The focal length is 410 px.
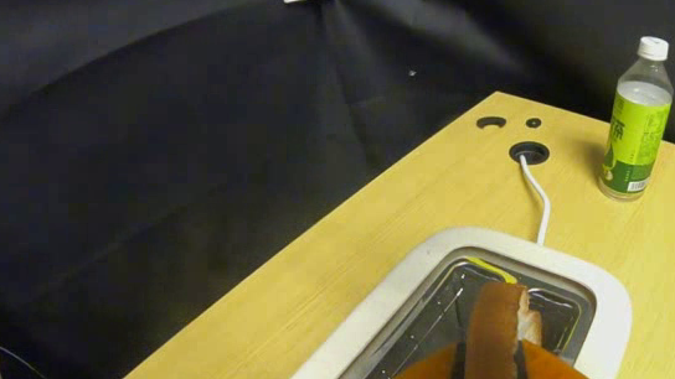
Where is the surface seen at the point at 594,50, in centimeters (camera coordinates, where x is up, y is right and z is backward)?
(25.1, 36.7, -48.9)

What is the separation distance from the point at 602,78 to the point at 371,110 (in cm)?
47.2

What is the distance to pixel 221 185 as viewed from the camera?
2.391ft

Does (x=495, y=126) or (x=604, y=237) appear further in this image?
(x=495, y=126)

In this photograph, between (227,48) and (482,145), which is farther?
(227,48)

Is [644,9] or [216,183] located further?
[216,183]

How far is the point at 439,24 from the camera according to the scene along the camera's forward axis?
673mm

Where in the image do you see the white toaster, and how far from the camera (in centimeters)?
(609, 310), 14.3 centimeters

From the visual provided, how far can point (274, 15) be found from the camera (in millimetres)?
665

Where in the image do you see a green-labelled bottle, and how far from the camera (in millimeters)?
(637, 124), 326 millimeters

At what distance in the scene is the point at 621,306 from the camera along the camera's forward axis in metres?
0.143

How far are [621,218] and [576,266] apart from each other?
0.915ft

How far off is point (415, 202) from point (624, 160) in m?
0.253

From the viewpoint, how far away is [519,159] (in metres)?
0.495

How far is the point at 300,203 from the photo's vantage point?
0.843 meters

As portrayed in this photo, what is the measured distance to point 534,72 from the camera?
1.978 ft

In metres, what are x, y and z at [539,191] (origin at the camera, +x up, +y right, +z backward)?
(-0.002, 0.225, -0.417)

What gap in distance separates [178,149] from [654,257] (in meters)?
0.703

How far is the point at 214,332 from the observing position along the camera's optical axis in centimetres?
42.0
